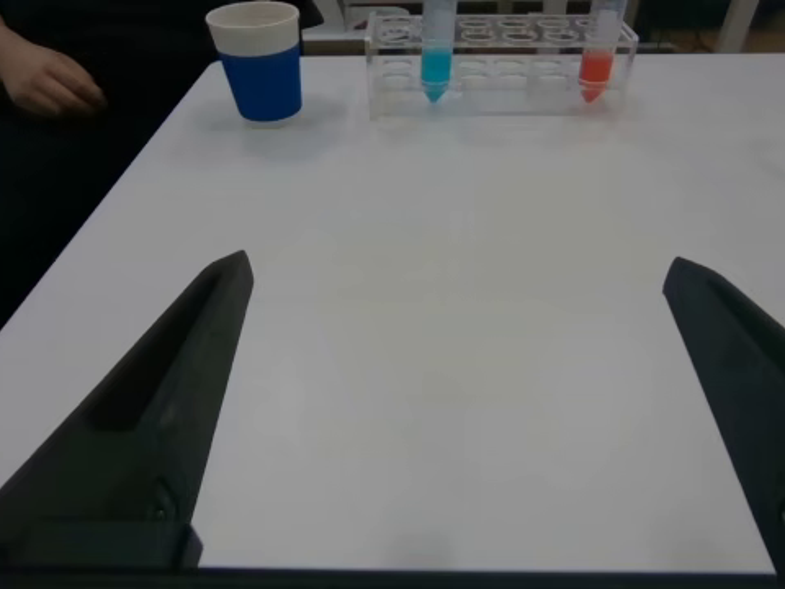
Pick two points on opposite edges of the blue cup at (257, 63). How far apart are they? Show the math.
Real span ≈ 6.3 cm
Edge pixels: (223, 65), (298, 62)
Apparent span = √((298 - 223)² + (65 - 62)²) = 75 px
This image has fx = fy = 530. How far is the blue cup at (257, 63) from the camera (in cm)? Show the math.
Distance = focal length · real span / apparent span = 530 · 6.3 / 75 = 44.5 cm
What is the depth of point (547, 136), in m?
0.476
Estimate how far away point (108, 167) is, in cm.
72.0
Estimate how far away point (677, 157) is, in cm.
44.9
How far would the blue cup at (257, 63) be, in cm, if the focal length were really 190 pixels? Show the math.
Distance = focal length · real span / apparent span = 190 · 6.3 / 75 = 16.0 cm
